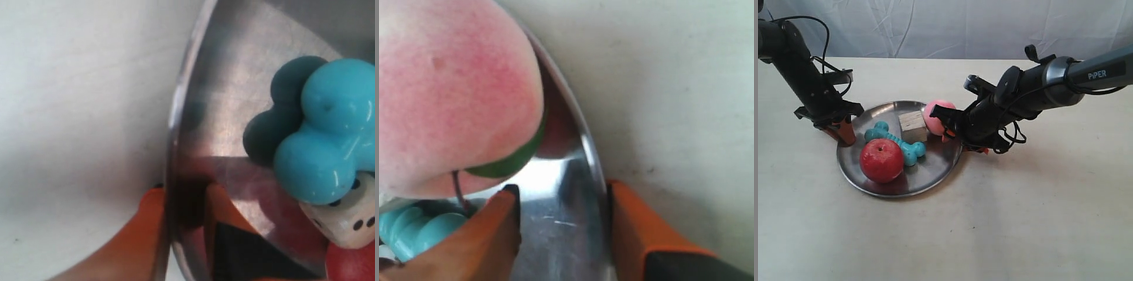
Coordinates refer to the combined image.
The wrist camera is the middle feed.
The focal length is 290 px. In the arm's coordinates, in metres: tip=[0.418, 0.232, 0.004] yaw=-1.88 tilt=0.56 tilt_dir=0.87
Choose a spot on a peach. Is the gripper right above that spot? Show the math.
Peach: pixel (449, 88)
Where the gripper would land: (569, 201)
Gap right in the image ≈ -0.010 m
Gap up in the image ≈ 0.048 m
Image right, in the arm's axes = (cos(yaw), sin(yaw)) = (cos(-1.88), sin(-1.88)) = (-0.304, -0.953)
Image up, in the arm's axes = (-sin(yaw), cos(yaw)) = (0.953, -0.304)
Move = gap right × image right + gap up × image up = -0.010 × (-0.304, -0.953) + 0.048 × (0.953, -0.304) = (0.049, -0.005) m
Target = tip + move = (0.418, 0.232) + (0.049, -0.005) = (0.467, 0.227) m
Distance to move = √(0.049² + (-0.005)²) = 0.049 m
Lined up (within 0.02 m)? 0.049 ≥ 0.02, so no
